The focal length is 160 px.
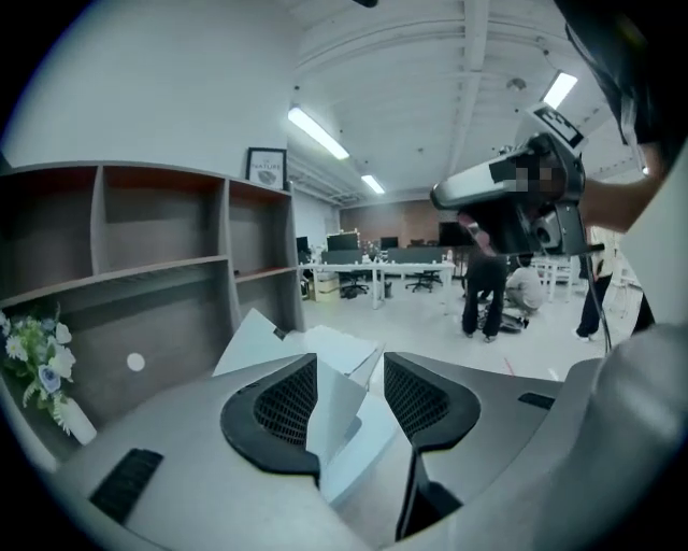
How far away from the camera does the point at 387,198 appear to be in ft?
15.710

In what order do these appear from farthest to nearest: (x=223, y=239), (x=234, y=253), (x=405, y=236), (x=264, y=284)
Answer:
1. (x=405, y=236)
2. (x=264, y=284)
3. (x=234, y=253)
4. (x=223, y=239)

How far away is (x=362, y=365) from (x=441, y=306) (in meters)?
2.708

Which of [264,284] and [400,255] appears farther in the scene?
[400,255]

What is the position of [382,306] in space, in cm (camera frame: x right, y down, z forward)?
(61.7, 58.6, 289.8)

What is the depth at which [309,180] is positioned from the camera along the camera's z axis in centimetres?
367.7

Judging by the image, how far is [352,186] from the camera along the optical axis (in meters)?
4.389

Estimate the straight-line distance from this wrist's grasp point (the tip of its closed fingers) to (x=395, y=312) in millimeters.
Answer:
2672

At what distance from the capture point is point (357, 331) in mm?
2146

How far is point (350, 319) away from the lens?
252.6 centimetres

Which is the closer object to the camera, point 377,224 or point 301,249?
point 301,249

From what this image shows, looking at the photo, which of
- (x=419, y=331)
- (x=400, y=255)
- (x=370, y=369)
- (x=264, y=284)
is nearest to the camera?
(x=370, y=369)

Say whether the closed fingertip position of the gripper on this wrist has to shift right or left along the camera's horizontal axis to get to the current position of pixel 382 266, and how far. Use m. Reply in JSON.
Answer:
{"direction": "right", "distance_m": 0.513}

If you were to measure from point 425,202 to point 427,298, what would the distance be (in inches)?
121.60

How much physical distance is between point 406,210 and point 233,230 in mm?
5055

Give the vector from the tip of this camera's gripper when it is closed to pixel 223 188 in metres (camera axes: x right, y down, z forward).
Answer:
(-0.339, -0.279, 0.228)

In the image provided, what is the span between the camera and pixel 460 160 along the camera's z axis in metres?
2.610

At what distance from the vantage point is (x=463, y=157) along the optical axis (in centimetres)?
246.8

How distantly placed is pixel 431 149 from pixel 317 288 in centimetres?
360.5

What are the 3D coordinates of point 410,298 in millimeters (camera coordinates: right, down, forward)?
(1229, 489, 3099)

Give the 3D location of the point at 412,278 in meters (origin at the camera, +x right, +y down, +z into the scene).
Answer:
(1.839, 0.118, 4.496)

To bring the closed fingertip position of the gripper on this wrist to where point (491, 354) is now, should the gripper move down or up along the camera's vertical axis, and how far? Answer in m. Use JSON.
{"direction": "down", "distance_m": 0.805}

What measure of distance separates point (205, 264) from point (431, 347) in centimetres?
204.1

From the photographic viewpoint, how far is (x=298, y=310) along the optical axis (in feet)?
2.105

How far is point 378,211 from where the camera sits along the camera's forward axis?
16.299 ft

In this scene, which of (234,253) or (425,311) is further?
(425,311)

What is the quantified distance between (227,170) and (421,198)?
17.012 feet
